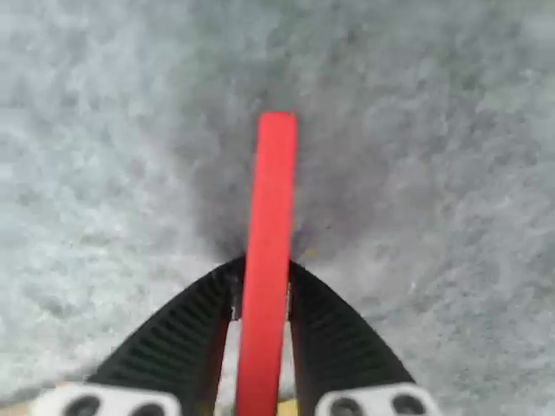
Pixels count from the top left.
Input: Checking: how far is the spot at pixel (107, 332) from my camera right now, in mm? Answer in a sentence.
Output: From the lens, the spot at pixel (107, 332) is about 154 mm away.
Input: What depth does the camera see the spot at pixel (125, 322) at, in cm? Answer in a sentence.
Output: In camera coordinates, the spot at pixel (125, 322) has a depth of 15.1 cm.
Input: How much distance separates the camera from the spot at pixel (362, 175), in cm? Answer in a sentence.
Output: The spot at pixel (362, 175) has a depth from the camera of 10.8 cm.
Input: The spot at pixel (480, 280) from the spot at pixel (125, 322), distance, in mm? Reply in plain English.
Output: Straight-line distance, the spot at pixel (480, 280) to the spot at pixel (125, 322): 127 mm.
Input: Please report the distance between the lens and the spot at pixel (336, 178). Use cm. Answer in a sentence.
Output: Measured from the camera, the spot at pixel (336, 178) is 10.9 cm away.
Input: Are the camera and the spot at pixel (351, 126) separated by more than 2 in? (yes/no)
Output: yes
